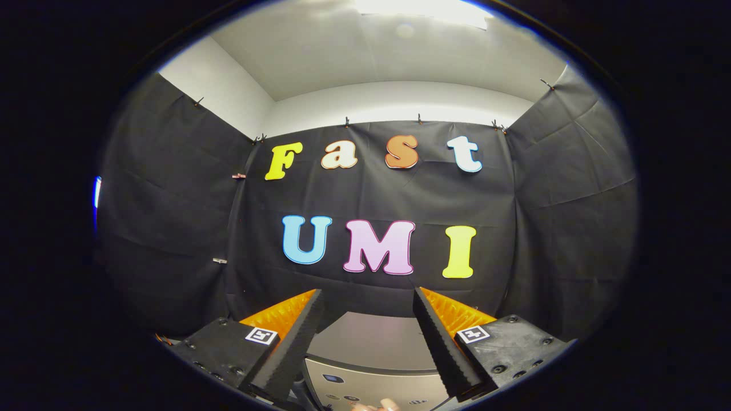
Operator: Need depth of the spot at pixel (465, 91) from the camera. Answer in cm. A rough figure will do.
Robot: Close to 124 cm.
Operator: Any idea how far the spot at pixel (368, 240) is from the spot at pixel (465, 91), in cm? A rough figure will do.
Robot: Approximately 180 cm.
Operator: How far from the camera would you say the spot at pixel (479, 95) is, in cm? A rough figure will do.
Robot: Depth: 120 cm.
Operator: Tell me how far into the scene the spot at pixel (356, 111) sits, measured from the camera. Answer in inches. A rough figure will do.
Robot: It's 54 in away.
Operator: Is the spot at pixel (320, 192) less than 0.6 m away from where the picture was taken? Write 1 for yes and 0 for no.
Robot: 0
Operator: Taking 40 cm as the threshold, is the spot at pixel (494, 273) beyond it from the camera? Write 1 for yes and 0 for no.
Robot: 1
